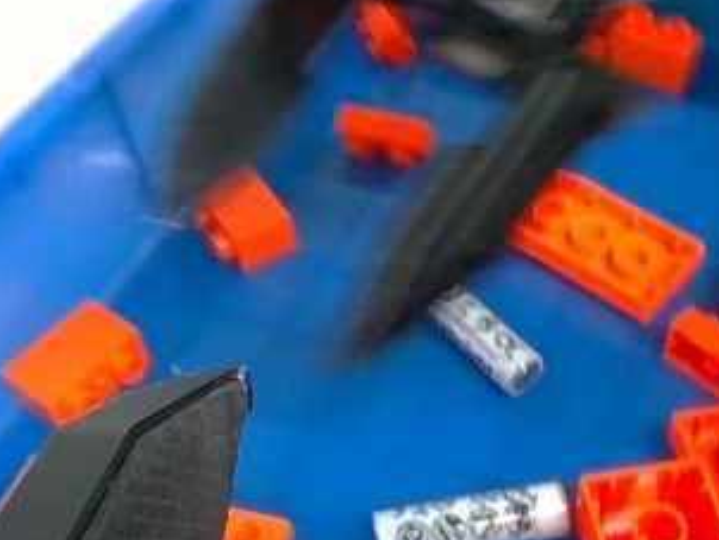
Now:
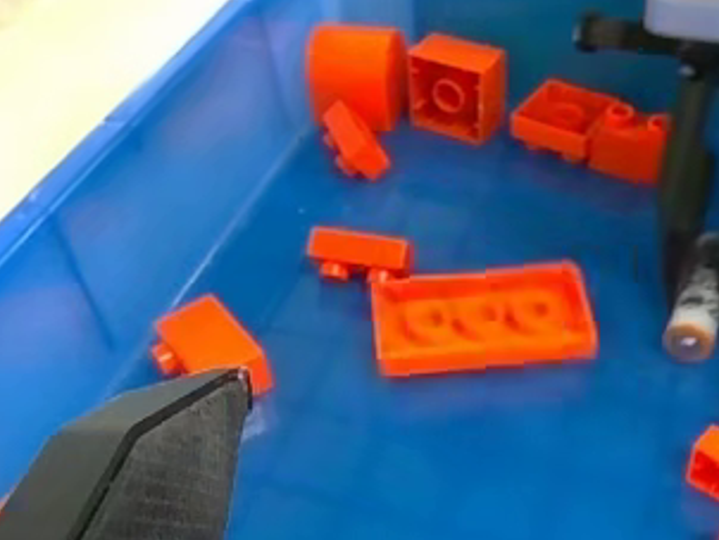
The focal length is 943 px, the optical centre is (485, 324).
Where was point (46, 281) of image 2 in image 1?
[96, 139]
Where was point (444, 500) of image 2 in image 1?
[444, 357]
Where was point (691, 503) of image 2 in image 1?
[665, 374]
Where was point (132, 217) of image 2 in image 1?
[178, 84]
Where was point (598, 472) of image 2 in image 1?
[585, 343]
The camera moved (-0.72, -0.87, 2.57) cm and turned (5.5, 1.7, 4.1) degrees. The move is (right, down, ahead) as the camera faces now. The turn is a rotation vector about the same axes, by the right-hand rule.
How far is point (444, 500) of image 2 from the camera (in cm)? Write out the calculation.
Match in image 1: (444, 357)
Lens distortion: small
Without the rotation = (444, 357) rotated by (-5.5, -1.7, -4.1) degrees = (421, 452)
Shift in y = 452 - 500 = -48 px
Pixels from centre = 452 - 324 = 128 px
Depth = (focal length · move down - pixels from centre · move ahead) / shift = (943 · (-0.87) - 128 · 2.57) / (-48) = (-820.41 - 328.96) / (-48) = -1149.37 / (-48) = 23.9 cm
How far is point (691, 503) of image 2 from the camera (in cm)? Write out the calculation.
Match in image 1: (665, 374)
Lens distortion: small
Without the rotation = (665, 374) rotated by (-5.5, -1.7, -4.1) degrees = (644, 453)
Shift in y = 453 - 503 = -50 px
Pixels from centre = 453 - 324 = 129 px
Depth = (focal length · move down - pixels from centre · move ahead) / shift = (943 · (-0.87) - 129 · 2.57) / (-50) = (-820.41 - 331.53) / (-50) = -1151.94 / (-50) = 23.0 cm
